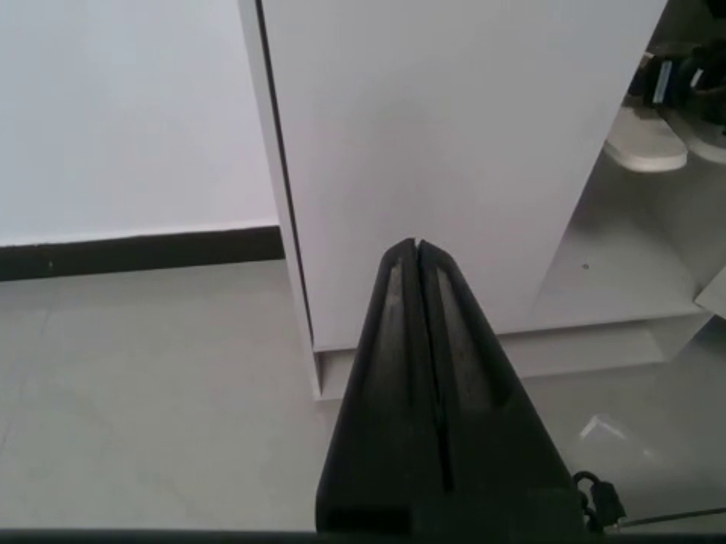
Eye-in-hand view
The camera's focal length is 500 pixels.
[INFO] 3D distance between point 24,256 and the white slippers @ 646,139: 0.718 metres
[INFO] closer to viewer point 24,256 vs the white slippers @ 646,139: the white slippers @ 646,139
[INFO] lens-to-point 584,139 distance: 0.322 metres
